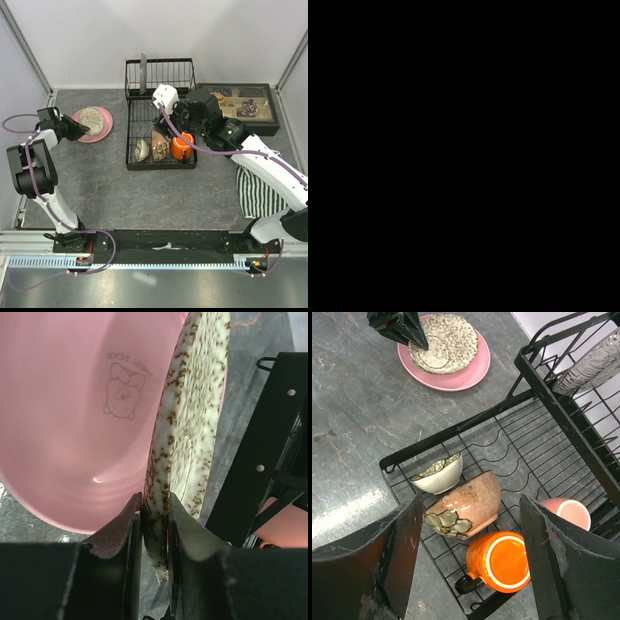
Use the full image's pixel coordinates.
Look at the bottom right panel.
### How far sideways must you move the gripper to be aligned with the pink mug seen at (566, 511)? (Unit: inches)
5.6 to the right

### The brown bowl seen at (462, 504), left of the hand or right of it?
left

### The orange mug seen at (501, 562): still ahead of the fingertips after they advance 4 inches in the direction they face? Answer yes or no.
no

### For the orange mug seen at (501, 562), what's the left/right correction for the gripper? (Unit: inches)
1.6 to the right

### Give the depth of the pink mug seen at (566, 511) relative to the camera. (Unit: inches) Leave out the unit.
14.9

